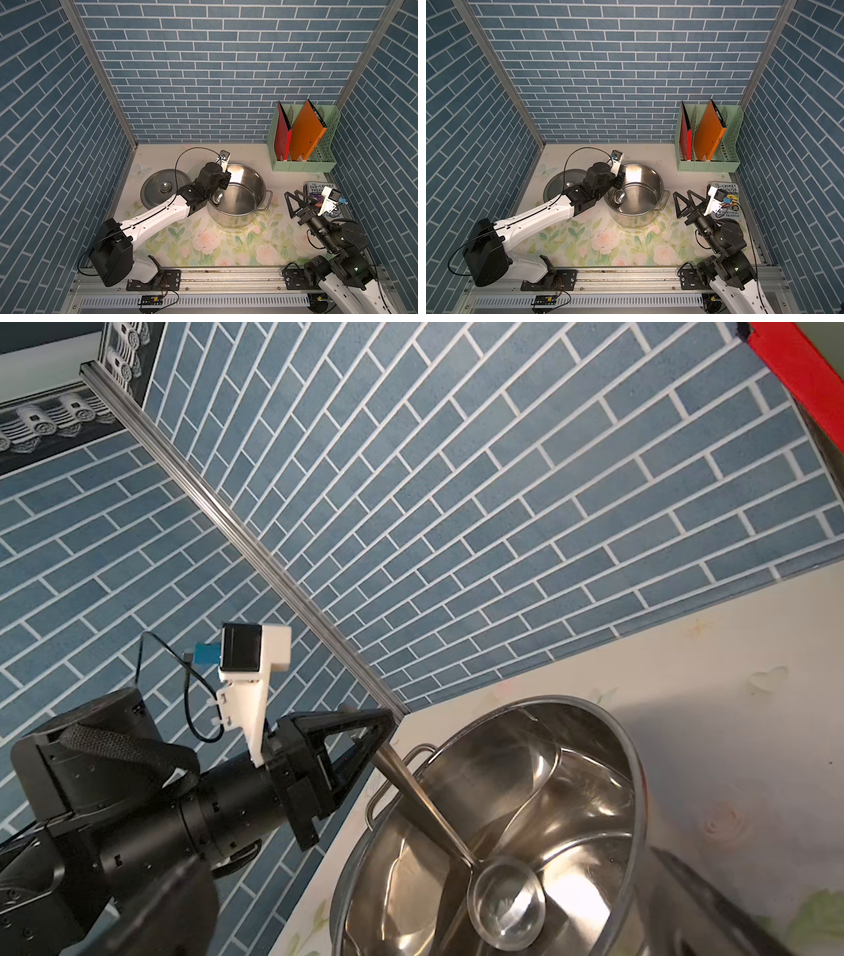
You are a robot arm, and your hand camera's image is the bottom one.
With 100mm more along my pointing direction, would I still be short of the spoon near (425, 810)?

Yes

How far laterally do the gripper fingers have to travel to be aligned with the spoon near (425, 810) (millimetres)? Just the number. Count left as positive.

-9

